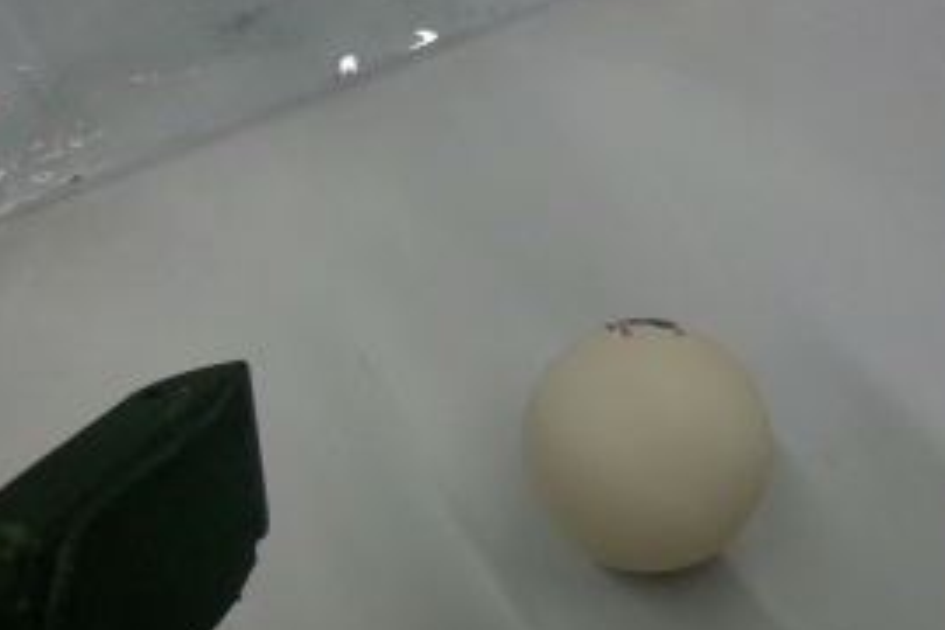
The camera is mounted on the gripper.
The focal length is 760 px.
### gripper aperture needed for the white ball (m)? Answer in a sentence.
I'd put it at 0.037 meters.

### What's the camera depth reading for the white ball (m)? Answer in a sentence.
I'd estimate 0.106 meters.

